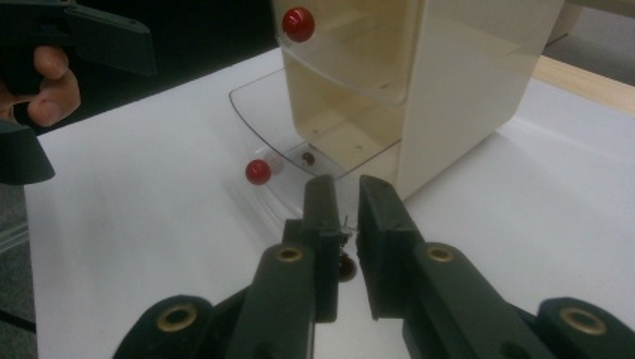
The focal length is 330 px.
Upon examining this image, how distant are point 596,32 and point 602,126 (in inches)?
68.90

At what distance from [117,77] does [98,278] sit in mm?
270

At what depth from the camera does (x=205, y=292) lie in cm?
21.8

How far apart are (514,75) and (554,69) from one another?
0.739ft

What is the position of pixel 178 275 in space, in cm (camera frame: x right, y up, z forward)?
(-9.7, -6.8, 22.8)

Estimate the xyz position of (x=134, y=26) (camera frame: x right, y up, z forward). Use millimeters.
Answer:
(-89, 74, 156)

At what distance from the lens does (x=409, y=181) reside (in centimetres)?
22.4

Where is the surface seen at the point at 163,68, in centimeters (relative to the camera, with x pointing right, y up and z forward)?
(-19.4, 14.2, 41.1)

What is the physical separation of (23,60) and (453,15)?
0.673 ft

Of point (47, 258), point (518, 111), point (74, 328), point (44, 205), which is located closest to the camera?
point (74, 328)

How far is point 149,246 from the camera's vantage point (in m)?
0.248

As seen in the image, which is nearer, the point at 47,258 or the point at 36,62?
the point at 36,62

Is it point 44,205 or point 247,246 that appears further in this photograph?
point 44,205

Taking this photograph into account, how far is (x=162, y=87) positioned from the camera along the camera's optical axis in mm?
417

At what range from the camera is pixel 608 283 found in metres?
0.200

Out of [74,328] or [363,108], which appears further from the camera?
[363,108]

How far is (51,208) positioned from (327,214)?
1.014 feet

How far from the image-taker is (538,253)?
0.217 meters

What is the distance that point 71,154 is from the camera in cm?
33.0

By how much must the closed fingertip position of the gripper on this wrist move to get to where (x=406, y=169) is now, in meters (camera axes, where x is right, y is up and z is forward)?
(0.049, 0.013, 0.097)

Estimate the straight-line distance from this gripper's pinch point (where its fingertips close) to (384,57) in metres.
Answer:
0.084

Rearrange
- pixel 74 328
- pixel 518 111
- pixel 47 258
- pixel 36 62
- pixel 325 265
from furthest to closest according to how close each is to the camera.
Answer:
pixel 518 111
pixel 47 258
pixel 74 328
pixel 36 62
pixel 325 265

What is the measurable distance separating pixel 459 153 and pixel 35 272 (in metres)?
0.332

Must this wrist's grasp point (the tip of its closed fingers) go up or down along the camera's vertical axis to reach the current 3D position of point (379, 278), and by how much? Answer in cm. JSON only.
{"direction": "down", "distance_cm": 1.7}

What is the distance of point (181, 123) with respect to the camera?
0.353 meters

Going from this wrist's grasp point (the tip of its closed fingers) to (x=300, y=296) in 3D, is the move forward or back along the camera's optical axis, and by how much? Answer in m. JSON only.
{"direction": "back", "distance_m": 0.056}

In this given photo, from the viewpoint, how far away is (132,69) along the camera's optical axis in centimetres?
16.9
